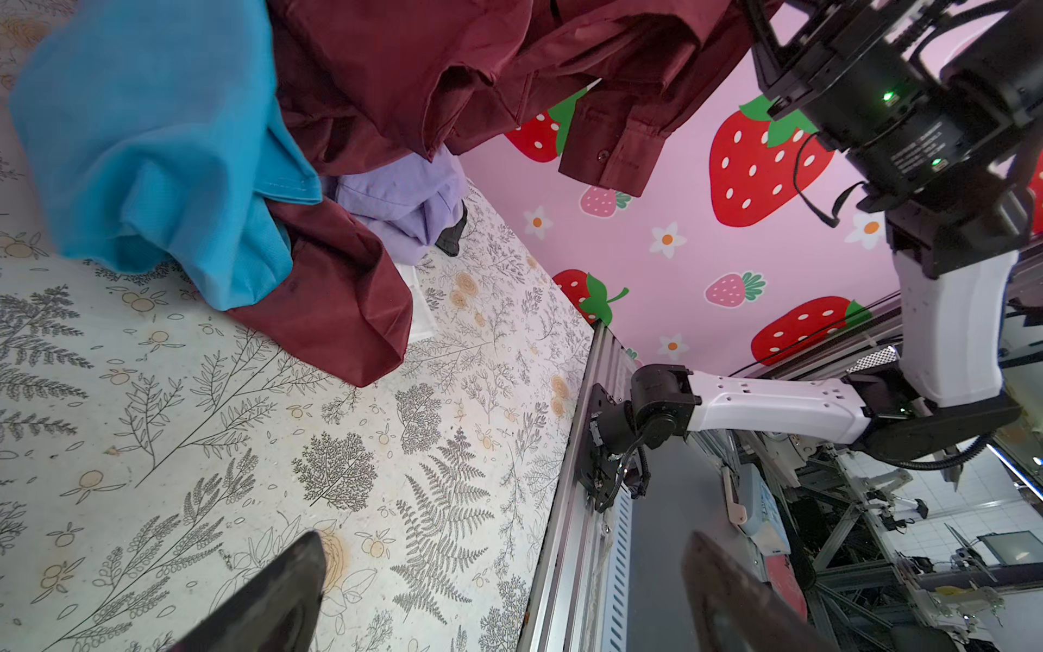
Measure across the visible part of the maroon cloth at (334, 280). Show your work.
True span ≈ 11.4 cm
Edges: (297, 357), (362, 225)
Apparent span = sqrt((362 - 297)^2 + (357 - 225)^2) = 147 px
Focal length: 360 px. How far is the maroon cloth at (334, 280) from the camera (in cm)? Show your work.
Depth = focal length * true span / apparent span = 360 * 11.4 / 147 = 27.9 cm
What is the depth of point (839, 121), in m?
0.28
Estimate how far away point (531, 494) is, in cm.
40.5
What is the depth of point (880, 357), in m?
0.62
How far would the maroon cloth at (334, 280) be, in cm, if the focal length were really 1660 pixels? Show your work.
Depth = focal length * true span / apparent span = 1660 * 11.4 / 147 = 128.7 cm
